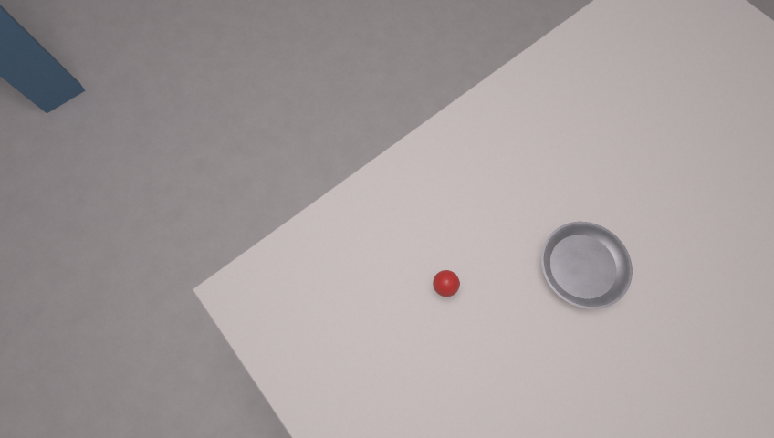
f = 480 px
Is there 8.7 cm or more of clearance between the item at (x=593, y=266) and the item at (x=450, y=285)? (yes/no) Yes.
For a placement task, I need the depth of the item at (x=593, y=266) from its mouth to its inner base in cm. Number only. 1.5
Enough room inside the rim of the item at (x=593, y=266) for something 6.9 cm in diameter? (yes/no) Yes.
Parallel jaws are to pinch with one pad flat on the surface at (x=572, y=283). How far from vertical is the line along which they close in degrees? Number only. 0
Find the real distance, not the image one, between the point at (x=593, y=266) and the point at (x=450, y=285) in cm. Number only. 25.0
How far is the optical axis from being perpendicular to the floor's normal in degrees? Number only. 70
